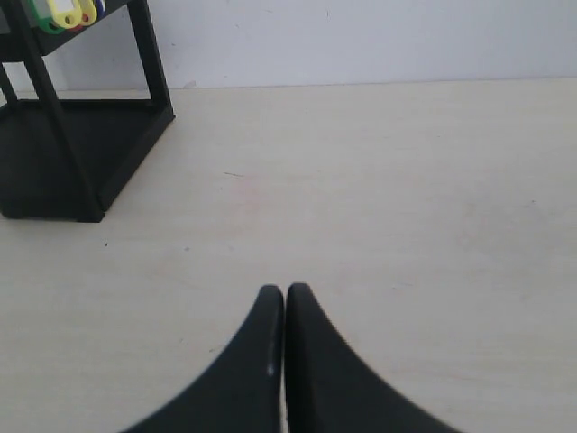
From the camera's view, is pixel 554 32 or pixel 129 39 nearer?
pixel 554 32

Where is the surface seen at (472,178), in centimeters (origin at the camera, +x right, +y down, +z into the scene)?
(18.6, -2.0, 44.7)

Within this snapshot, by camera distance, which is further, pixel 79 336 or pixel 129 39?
pixel 129 39

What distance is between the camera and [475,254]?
362 millimetres

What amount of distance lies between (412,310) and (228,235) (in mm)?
170

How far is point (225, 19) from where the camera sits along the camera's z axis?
0.617 metres

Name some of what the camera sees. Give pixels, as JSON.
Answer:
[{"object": "tags", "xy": [68, 12]}]

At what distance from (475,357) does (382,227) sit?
13.6 cm

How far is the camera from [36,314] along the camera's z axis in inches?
13.51

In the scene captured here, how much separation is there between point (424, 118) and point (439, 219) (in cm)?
19.8

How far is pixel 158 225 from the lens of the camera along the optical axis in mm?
421

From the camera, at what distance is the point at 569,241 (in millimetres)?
366

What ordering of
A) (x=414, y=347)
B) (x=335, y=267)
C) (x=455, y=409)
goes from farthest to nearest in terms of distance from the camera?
(x=335, y=267), (x=414, y=347), (x=455, y=409)

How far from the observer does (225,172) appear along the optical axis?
48.6cm

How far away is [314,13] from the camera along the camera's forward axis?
60.1cm

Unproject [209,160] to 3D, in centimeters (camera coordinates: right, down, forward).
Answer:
(-8.9, -4.3, 50.9)

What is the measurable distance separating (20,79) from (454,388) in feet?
2.454

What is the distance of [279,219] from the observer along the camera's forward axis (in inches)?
16.33
